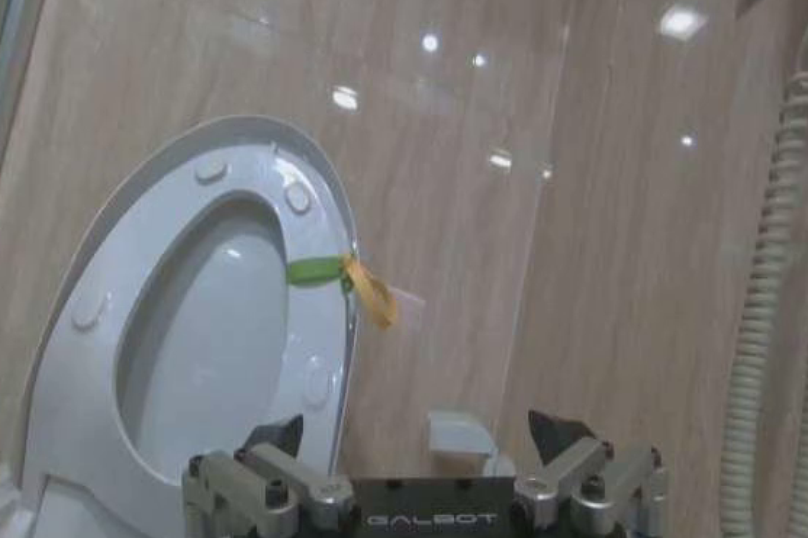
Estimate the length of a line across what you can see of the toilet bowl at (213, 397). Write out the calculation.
Actual size ~ 37.2 cm
Edge pixels: (40, 349), (338, 432)
Size in the image = sqrt((338 - 40)**2 + (432 - 349)**2) = 309 px
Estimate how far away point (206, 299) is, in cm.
66.7
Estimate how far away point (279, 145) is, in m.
0.711
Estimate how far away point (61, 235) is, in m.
0.940
